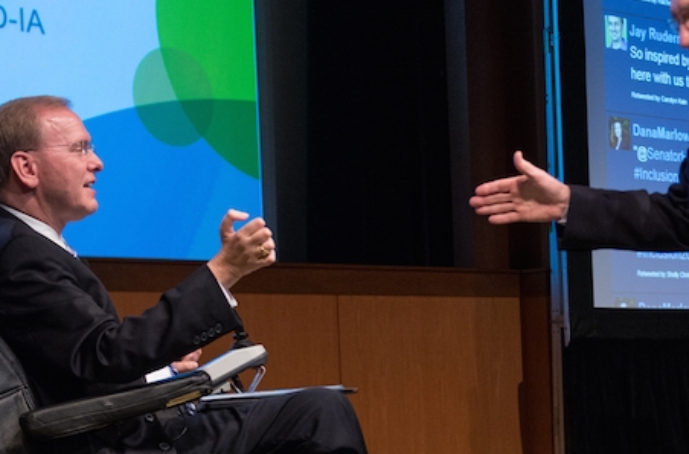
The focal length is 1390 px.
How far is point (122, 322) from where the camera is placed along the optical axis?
7.93ft

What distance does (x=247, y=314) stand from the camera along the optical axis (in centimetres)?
411

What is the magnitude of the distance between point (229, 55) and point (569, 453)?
168 cm

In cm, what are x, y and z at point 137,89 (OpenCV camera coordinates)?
(-62, -41, 424)

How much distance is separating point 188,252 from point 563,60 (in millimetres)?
1331

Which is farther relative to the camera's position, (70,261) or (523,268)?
(523,268)

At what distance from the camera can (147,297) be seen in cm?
393

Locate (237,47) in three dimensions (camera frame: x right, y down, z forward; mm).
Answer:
(-340, -569, 4487)

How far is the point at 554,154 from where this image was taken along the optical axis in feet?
14.4

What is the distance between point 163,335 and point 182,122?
2.06 meters

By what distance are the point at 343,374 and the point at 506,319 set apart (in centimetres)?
68

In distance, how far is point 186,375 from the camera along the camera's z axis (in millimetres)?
2364

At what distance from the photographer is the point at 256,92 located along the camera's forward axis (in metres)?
4.50

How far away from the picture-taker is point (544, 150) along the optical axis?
4554mm

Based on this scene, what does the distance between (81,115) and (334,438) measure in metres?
1.88

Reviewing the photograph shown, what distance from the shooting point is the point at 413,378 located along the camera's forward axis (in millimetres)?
4441

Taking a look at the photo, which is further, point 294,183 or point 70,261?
point 294,183

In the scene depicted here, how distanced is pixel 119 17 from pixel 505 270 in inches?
59.4

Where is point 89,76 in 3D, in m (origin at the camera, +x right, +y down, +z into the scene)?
(-0.74, -0.43, 4.12)

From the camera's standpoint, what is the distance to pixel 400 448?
14.3 feet

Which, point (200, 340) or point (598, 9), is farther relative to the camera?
point (598, 9)
